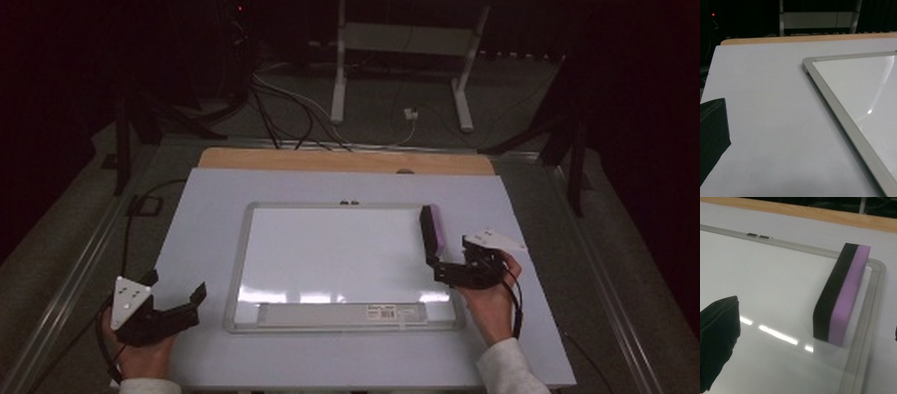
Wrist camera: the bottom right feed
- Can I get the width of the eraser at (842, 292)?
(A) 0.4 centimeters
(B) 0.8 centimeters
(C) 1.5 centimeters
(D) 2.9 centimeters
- (D)
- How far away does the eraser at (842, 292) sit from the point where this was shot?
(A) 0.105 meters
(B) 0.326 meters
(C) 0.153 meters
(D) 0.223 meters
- (C)
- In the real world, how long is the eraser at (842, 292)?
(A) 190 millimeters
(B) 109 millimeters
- (B)
